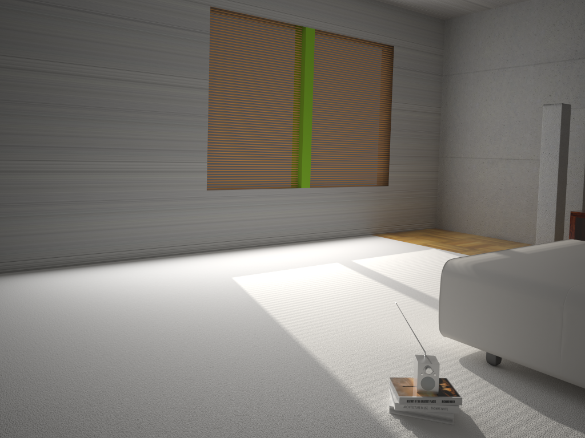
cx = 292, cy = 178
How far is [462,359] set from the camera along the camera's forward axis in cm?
274

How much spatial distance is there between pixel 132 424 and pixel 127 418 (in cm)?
5

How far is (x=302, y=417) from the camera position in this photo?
2099 mm

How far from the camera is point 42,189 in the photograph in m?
4.43

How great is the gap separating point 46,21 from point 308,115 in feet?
9.77

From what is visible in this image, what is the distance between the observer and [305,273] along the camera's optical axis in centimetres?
459

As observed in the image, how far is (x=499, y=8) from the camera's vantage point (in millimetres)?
6845

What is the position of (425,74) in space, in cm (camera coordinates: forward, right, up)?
(735, 193, 151)

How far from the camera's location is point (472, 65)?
7184mm

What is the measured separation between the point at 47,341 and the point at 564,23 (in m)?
6.40

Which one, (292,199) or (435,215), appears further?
(435,215)

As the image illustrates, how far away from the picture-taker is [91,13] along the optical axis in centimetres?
458

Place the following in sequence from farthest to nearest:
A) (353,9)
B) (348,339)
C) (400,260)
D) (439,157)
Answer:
1. (439,157)
2. (353,9)
3. (400,260)
4. (348,339)

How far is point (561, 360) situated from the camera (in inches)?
90.4

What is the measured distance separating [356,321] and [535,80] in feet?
15.3

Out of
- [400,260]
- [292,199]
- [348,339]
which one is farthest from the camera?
[292,199]

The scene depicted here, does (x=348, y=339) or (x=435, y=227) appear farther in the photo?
(x=435, y=227)

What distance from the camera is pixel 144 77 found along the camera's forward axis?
4.91 metres

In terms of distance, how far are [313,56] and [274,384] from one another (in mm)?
4475

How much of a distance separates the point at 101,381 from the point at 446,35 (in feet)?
22.3

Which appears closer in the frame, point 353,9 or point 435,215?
point 353,9

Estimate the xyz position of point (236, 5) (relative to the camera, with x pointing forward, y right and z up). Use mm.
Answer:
(5450, -607, 1867)

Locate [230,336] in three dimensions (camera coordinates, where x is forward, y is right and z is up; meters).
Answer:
(2.99, -0.37, -0.93)
